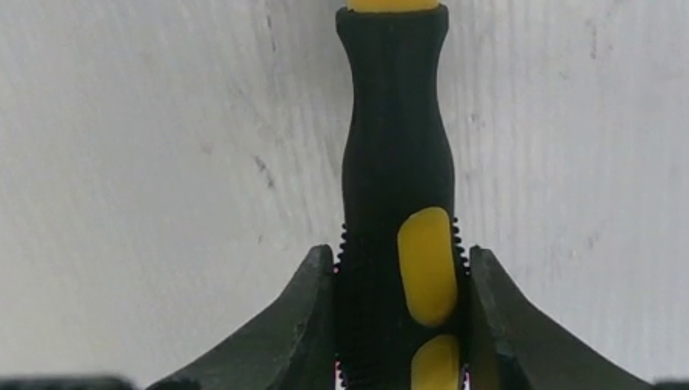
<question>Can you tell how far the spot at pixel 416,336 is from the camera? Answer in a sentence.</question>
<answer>The spot at pixel 416,336 appears at a camera distance of 5.0 inches.</answer>
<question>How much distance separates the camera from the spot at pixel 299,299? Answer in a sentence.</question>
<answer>The spot at pixel 299,299 appears at a camera distance of 4.3 inches.</answer>
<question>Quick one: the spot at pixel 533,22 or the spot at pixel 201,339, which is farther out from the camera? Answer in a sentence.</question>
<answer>Comparing how far the spot at pixel 201,339 and the spot at pixel 533,22 are from the camera, the farther is the spot at pixel 201,339.</answer>
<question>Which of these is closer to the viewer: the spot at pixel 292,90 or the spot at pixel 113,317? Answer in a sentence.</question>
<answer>Of the spot at pixel 292,90 and the spot at pixel 113,317, the lower depth value goes to the spot at pixel 292,90.</answer>
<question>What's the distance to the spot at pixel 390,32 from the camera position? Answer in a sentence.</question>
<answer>Judging by eye, the spot at pixel 390,32 is 4.8 inches from the camera.</answer>
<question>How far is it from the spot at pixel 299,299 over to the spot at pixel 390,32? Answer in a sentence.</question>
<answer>The distance separating the spot at pixel 299,299 and the spot at pixel 390,32 is roughly 2.0 inches.</answer>
